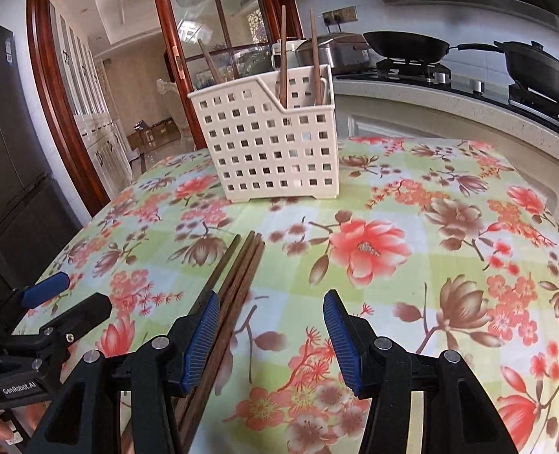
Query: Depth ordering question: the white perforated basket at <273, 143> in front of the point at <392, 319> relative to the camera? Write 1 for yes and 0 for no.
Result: 0
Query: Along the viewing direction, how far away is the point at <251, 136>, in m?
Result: 0.242 m
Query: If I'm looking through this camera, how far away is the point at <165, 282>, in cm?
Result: 21.4 cm
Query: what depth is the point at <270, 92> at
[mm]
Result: 205 mm
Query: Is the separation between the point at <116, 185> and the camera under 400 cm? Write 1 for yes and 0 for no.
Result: 1
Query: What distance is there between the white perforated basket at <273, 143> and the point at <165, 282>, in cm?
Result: 17.7 cm
